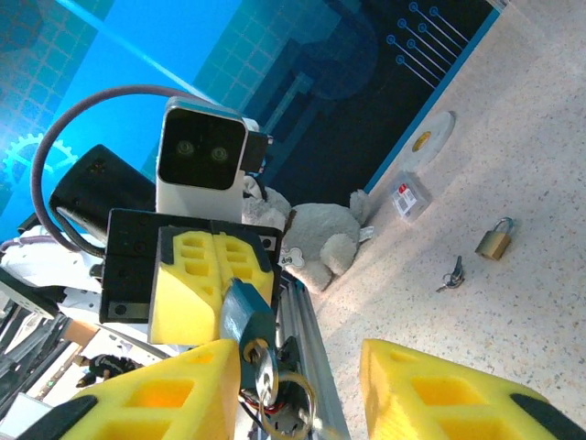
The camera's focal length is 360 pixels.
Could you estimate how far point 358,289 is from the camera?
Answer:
20.5 inches
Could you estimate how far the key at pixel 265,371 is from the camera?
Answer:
3.9 inches
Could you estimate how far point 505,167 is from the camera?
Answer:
15.2 inches
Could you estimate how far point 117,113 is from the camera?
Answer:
27.6 inches
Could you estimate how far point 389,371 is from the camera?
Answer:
2.8 inches
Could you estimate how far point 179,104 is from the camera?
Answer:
6.9 inches
